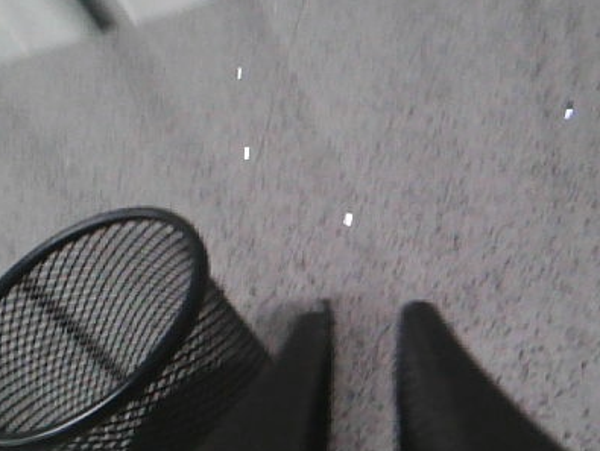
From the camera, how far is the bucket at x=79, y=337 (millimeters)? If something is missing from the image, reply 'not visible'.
~297 mm
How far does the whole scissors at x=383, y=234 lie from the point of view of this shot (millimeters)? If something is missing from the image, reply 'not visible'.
not visible
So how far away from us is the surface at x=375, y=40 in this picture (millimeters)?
~489 mm
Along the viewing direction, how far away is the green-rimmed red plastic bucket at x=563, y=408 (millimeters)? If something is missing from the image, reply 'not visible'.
not visible
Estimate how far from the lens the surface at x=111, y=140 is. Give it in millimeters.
~533 mm
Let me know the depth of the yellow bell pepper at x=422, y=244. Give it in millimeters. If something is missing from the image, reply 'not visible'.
not visible
